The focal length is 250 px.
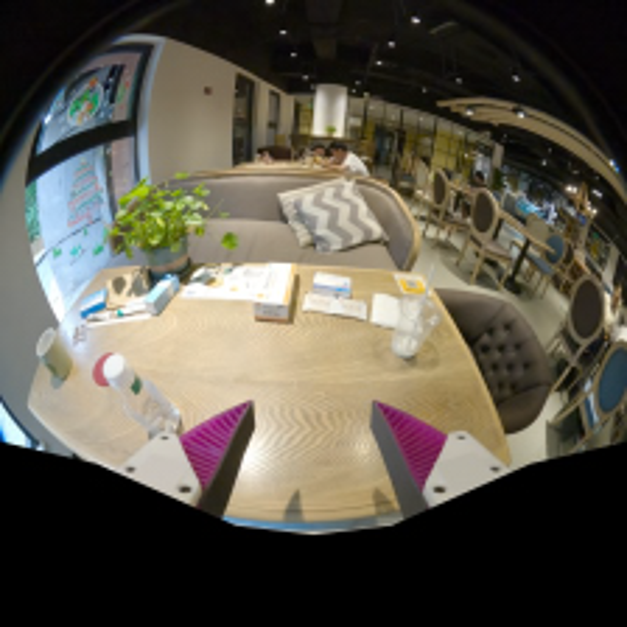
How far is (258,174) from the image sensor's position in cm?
134.2

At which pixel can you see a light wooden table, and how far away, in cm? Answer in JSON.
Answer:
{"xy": [281, 379], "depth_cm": 41.3}

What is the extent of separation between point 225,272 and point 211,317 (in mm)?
182

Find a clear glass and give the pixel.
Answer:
(412, 328)

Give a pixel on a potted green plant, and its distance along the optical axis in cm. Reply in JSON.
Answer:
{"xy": [158, 219], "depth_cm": 46.0}

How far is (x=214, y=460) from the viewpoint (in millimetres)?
85

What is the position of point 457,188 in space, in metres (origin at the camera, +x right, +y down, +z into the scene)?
(2.094, -1.805, 2.767)

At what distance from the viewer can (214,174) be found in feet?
4.360

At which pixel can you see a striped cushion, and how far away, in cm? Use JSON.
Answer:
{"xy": [334, 214], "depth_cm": 121.4}

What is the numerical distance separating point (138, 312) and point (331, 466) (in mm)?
553

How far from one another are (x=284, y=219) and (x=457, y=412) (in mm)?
1394

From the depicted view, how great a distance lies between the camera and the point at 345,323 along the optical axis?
532mm

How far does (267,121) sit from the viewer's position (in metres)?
3.656

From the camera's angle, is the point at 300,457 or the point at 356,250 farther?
the point at 356,250

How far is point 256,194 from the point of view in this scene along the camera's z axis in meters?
1.369

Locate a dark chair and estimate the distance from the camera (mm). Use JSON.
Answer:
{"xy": [508, 342], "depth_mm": 679}

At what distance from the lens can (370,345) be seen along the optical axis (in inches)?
19.19

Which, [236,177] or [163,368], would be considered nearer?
[163,368]

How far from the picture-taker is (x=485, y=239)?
71.09 inches

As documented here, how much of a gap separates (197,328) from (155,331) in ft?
0.348

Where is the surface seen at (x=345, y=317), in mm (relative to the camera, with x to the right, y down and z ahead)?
(71, 11, 547)

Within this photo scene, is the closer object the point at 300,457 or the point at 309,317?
the point at 300,457

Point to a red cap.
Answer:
[102,370]
